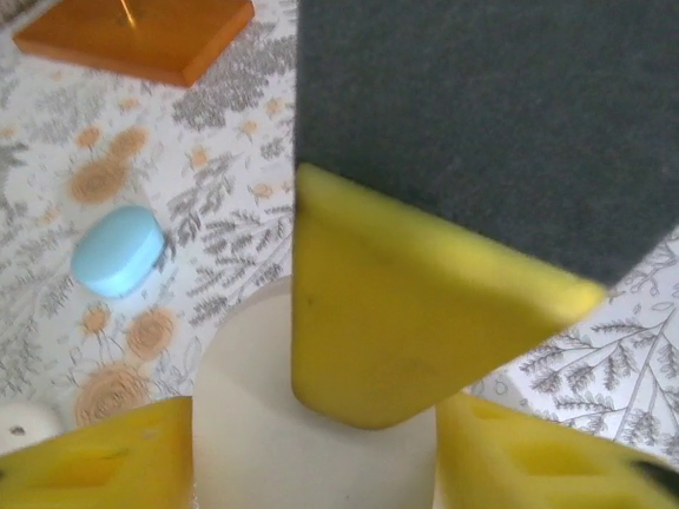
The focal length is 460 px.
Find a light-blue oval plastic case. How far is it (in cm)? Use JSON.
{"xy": [119, 249], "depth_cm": 27.4}
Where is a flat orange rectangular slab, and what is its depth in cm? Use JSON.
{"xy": [137, 30], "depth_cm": 43.3}
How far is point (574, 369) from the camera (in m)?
0.228
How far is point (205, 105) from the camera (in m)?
0.381
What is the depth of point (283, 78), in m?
0.389
